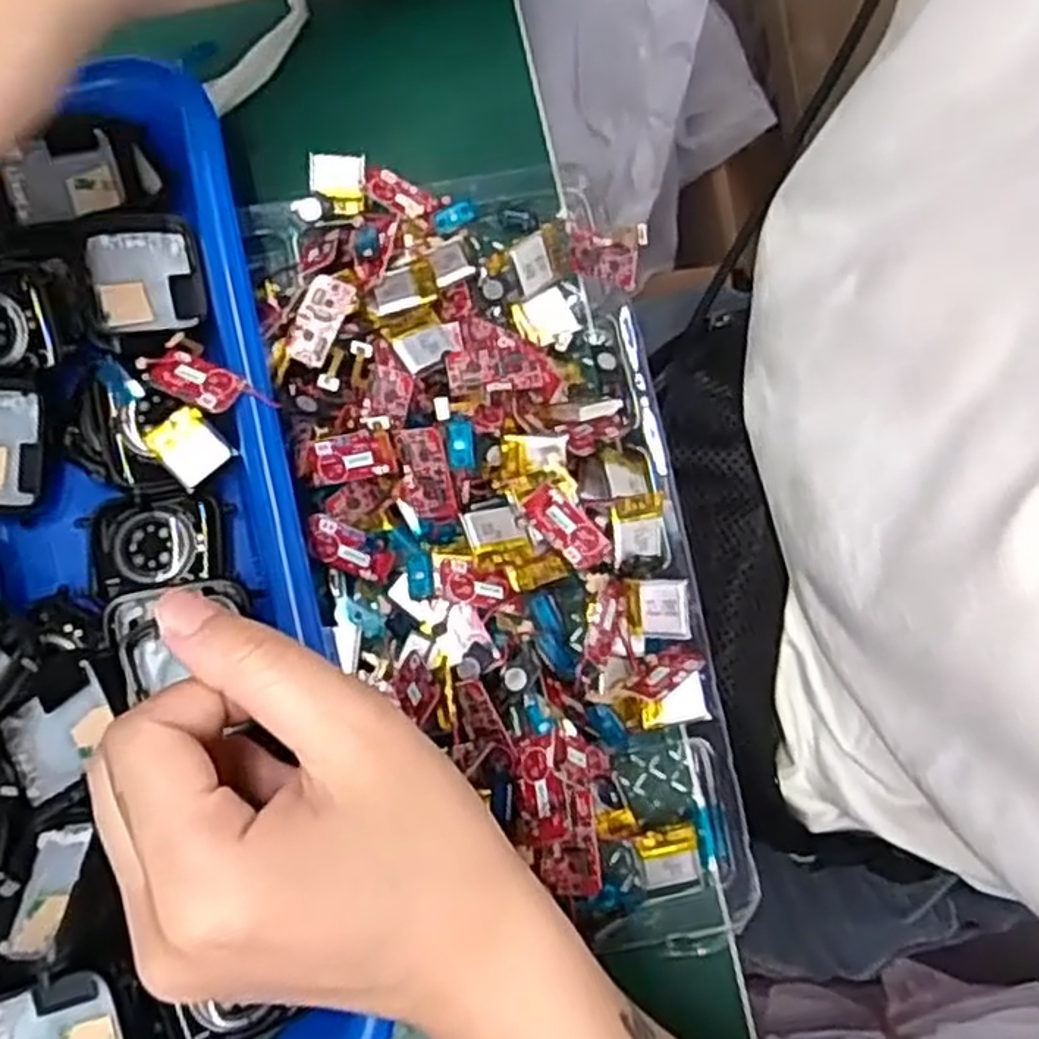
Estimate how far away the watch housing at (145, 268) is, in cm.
30.8
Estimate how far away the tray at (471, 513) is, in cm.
30.4
